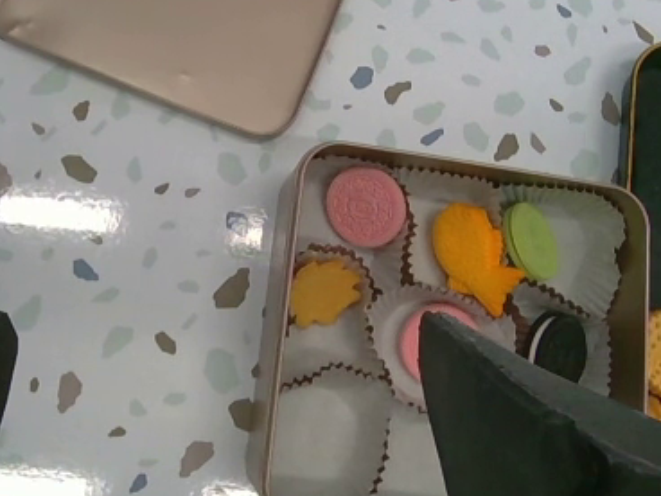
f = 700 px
The distance between the lens and the spot at pixel (175, 446) is 36.2 centimetres.
Along the camera's viewing axis, the spot at pixel (340, 462) is 37.4 centimetres out.
The distance between the lens and the spot at pixel (333, 376) is 37.9 centimetres.
In camera coordinates, the spot at pixel (123, 460) has a depth of 35.5 centimetres.
Seen from the camera, the spot at pixel (304, 44) lies at a depth of 40.5 centimetres.
